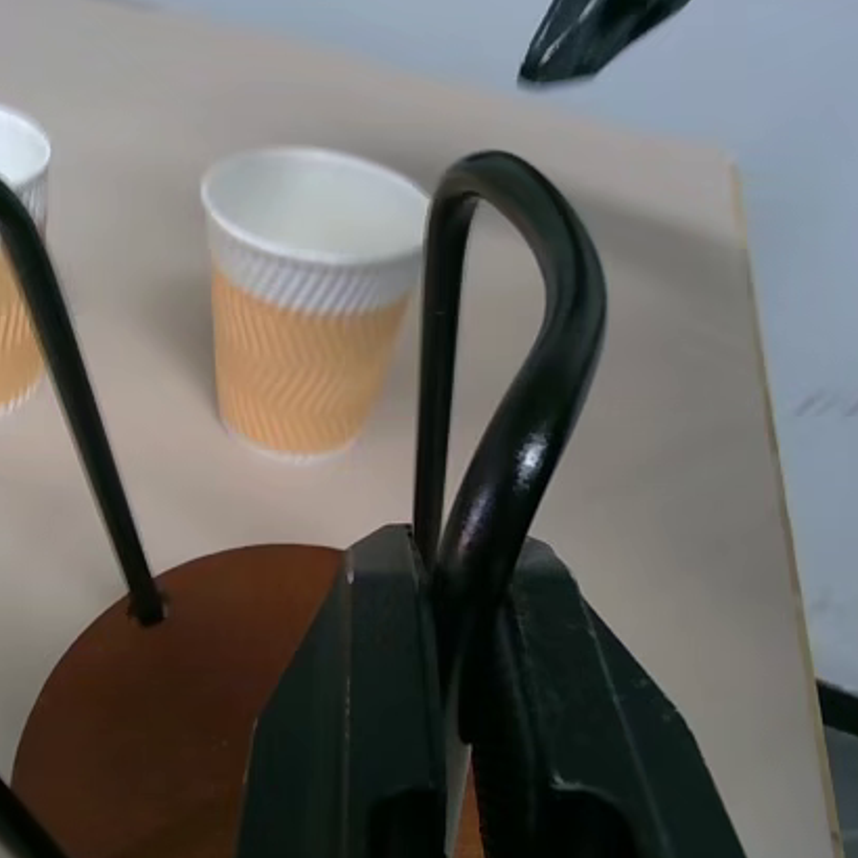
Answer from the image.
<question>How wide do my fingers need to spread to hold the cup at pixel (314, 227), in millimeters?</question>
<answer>Something like 59 mm.</answer>
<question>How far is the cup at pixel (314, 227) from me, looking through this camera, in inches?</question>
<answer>11 in from the camera.</answer>
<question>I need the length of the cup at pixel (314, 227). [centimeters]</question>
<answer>Roughly 10 cm at its longest.</answer>
